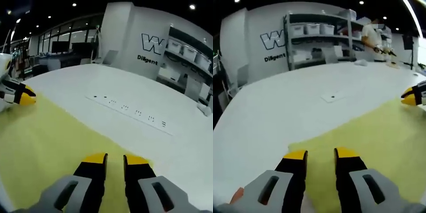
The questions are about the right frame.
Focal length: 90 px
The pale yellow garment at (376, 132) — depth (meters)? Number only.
0.150
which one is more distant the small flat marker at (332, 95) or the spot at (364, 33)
spot at (364, 33)
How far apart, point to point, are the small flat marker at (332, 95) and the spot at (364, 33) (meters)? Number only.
1.462
